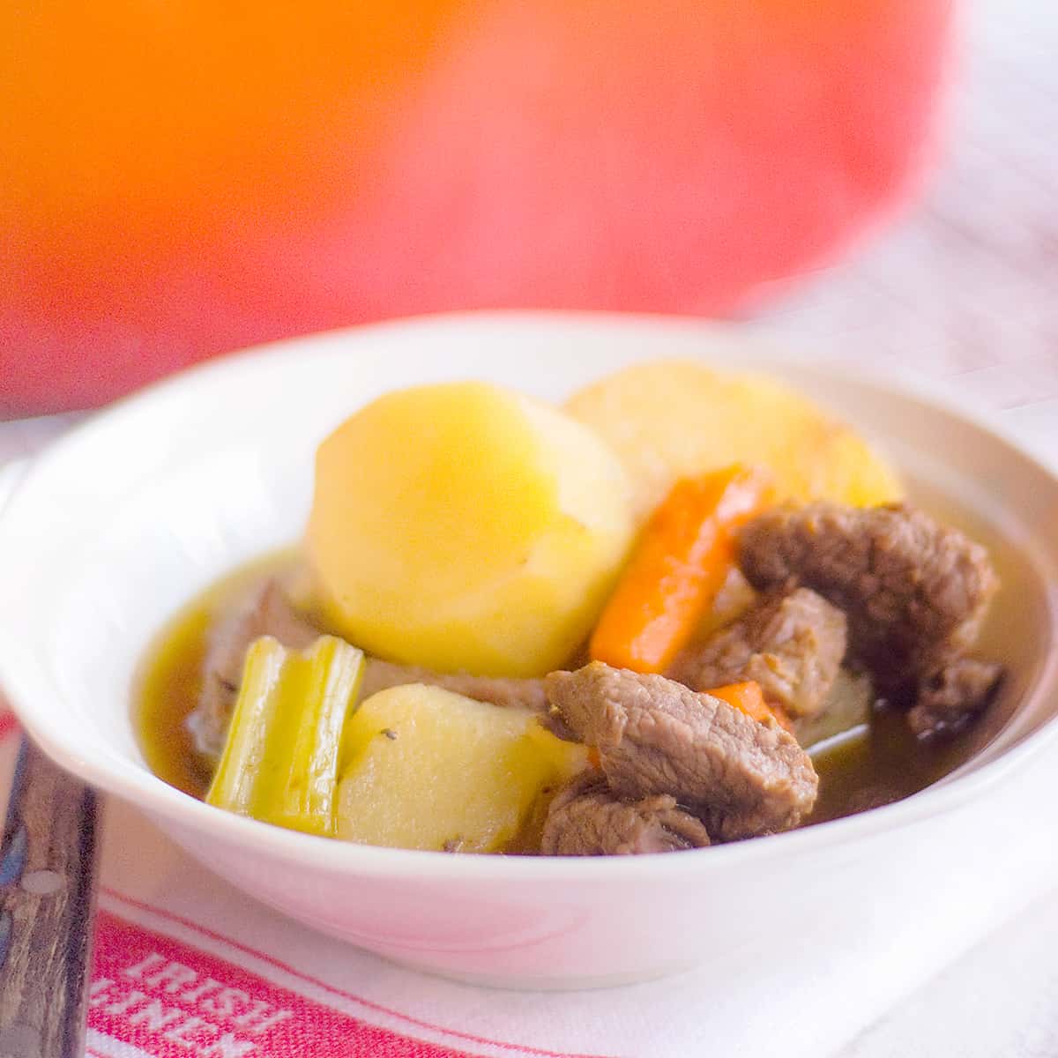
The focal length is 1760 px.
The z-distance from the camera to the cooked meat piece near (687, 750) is 237 mm.
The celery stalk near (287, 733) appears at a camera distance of 266 mm.
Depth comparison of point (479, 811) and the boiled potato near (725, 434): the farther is the boiled potato near (725, 434).
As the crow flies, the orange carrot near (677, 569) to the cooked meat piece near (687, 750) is 55 mm.
